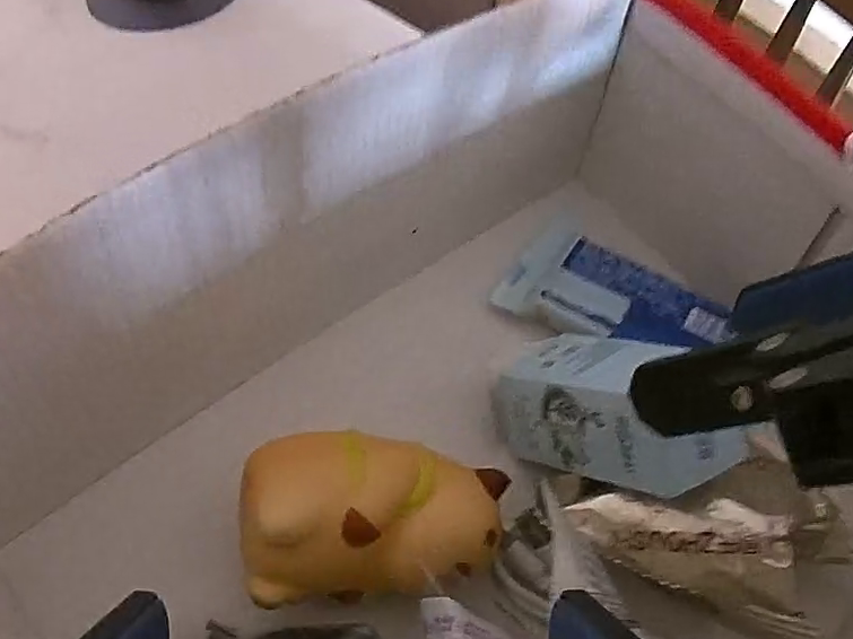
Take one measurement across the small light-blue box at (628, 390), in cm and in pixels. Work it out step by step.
Real size ≈ 4.2 cm
Edges: (604, 480), (642, 342)
Size in the image = sqrt((642 - 604)^2 + (480 - 342)^2) = 143 px
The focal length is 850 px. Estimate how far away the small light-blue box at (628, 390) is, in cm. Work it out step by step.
Depth = focal length * real size / size in the image = 850 * 4.2 / 143 = 25.0 cm
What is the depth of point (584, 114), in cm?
30.2
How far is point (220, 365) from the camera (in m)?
0.267
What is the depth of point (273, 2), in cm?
39.6
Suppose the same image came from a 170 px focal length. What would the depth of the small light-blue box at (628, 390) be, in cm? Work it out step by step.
Depth = focal length * real size / size in the image = 170 * 4.2 / 143 = 5.0 cm
